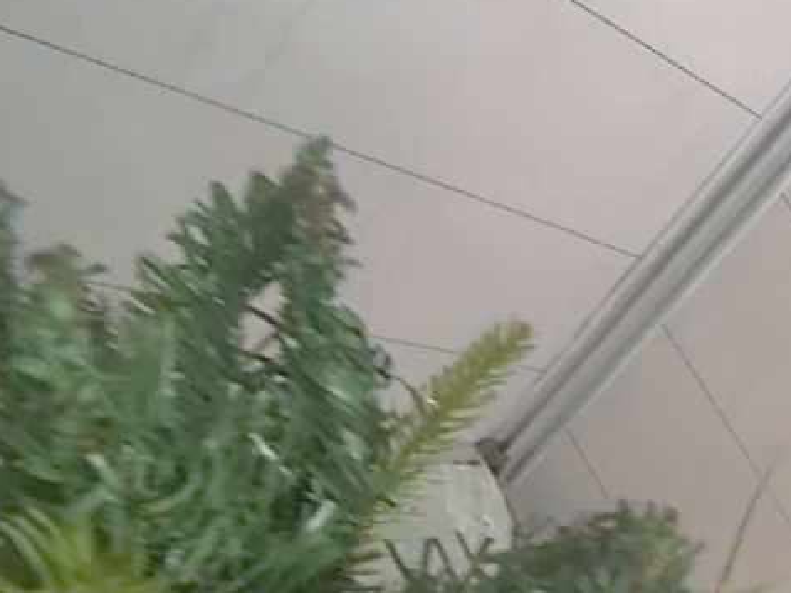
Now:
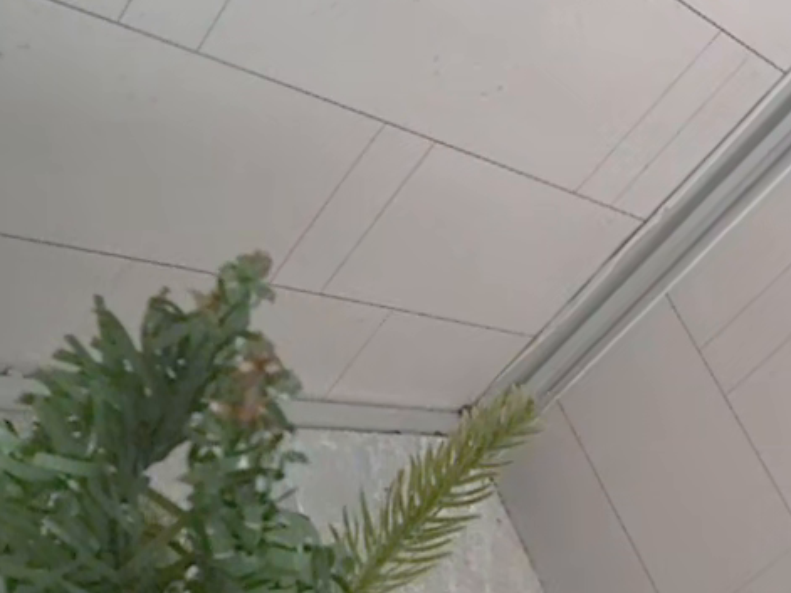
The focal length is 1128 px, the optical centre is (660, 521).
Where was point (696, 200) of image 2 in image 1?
[686, 236]
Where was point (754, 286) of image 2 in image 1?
[743, 312]
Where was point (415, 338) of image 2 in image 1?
[436, 373]
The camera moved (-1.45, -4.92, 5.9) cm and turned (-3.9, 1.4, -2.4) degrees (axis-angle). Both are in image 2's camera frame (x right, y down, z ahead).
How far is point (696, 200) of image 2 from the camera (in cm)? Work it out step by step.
Same point in image 1: (686, 236)
Lens distortion: small, but non-square pixels can throw off triangulation
Depth ≈ 72.8 cm
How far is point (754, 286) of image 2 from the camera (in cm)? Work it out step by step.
Same point in image 1: (743, 312)
Lens distortion: small, but non-square pixels can throw off triangulation
Depth ≈ 74.5 cm
